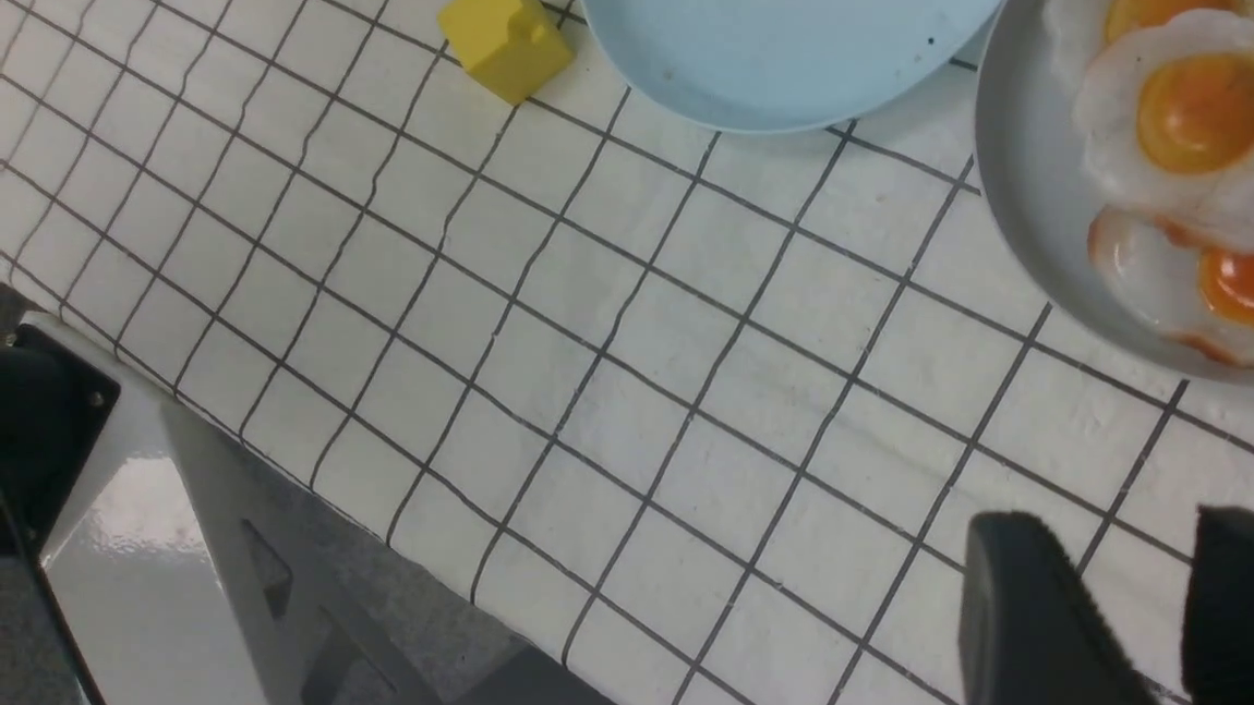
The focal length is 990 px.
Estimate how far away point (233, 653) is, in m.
0.491
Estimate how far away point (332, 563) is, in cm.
55.9
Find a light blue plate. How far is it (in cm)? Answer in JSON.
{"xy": [772, 34], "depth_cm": 39.5}
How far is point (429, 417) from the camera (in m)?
0.424
